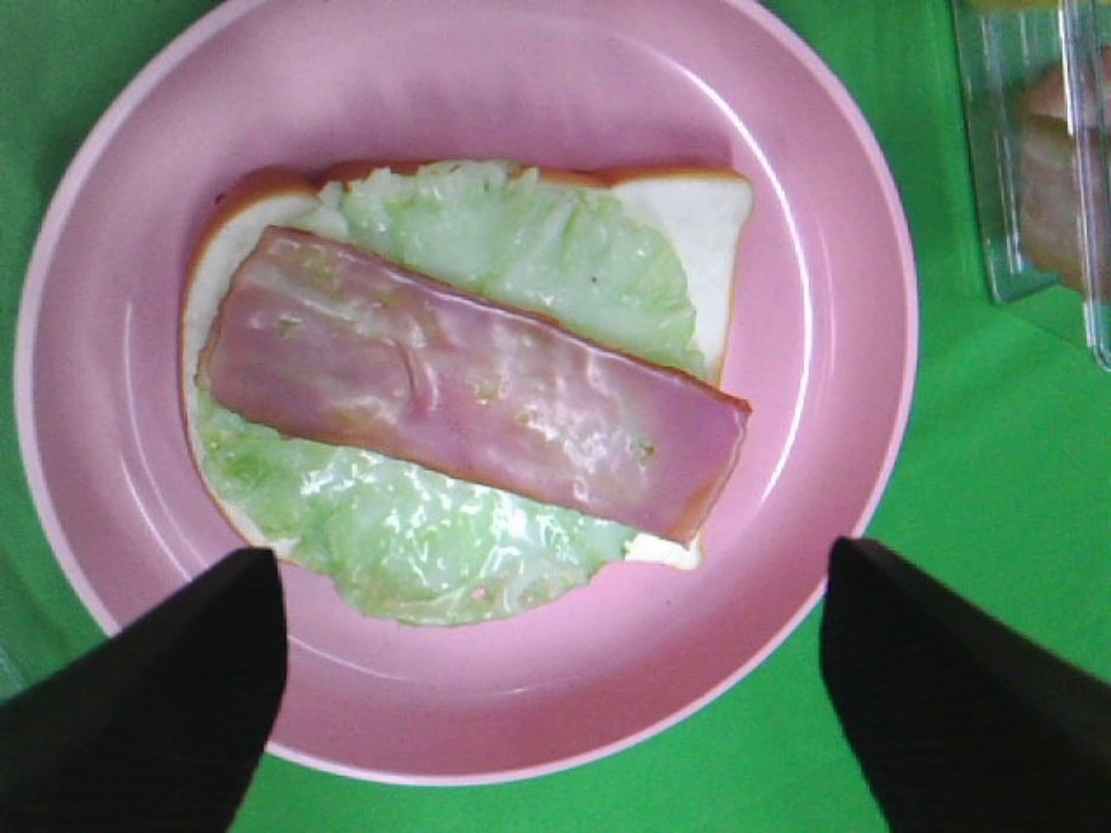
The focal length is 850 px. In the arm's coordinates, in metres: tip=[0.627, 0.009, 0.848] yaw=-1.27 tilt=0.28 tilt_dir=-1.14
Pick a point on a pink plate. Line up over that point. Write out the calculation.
Pink plate: pixel (552, 82)
Spot straight below the gripper: (451, 409)
Error right in the picture: about 0.030 m
Error up in the picture: about 0.070 m
Picture right, in the arm's axes = (cos(yaw), sin(yaw)) = (cos(-1.27), sin(-1.27)) = (0.296, -0.955)
Picture up, in the arm's axes = (-sin(yaw), cos(yaw)) = (0.955, 0.296)
Move = error right * picture right + error up * picture up = 0.030 * (0.296, -0.955) + 0.070 * (0.955, 0.296) = (0.076, -0.008) m
Target = tip + move = (0.627, 0.009) + (0.076, -0.008) = (0.703, 0.001) m
Distance to move = sqrt(0.076^2 + (-0.008)^2) = 0.076 m
Lined up already (within 0.02 m)? 0.076 >= 0.02, so no
